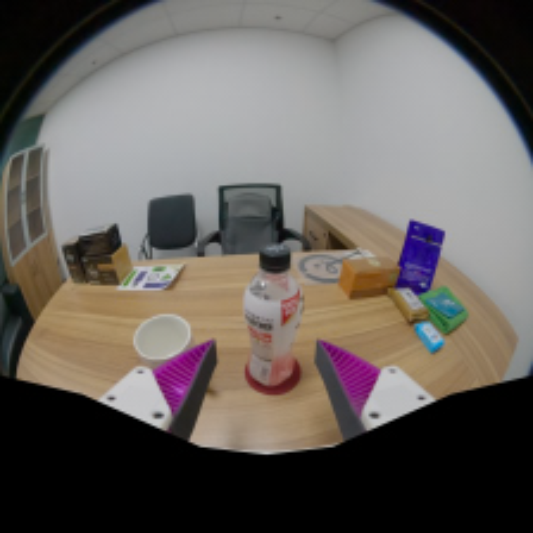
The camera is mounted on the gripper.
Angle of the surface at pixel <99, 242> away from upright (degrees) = 2
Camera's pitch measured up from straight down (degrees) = 62
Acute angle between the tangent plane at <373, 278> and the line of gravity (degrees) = 3
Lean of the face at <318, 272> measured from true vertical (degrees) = 89
